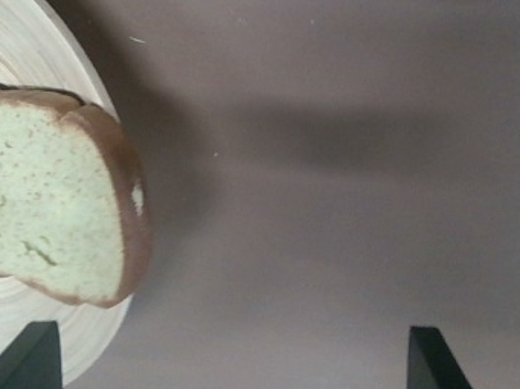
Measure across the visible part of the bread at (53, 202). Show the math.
Real size ≈ 12.5 cm
Edge pixels: (25, 88), (78, 303)
Apparent size = √((78 − 25)² + (303 − 88)²) = 221 px
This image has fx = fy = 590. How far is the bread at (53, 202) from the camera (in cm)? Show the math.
Distance = focal length × real size ÷ apparent size = 590 × 12.5 ÷ 221 = 33.4 cm
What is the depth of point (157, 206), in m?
0.365
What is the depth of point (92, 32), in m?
0.329
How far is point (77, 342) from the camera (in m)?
0.380
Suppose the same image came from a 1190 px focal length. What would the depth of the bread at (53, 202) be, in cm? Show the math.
Distance = focal length × real size ÷ apparent size = 1190 × 12.5 ÷ 221 = 67.3 cm
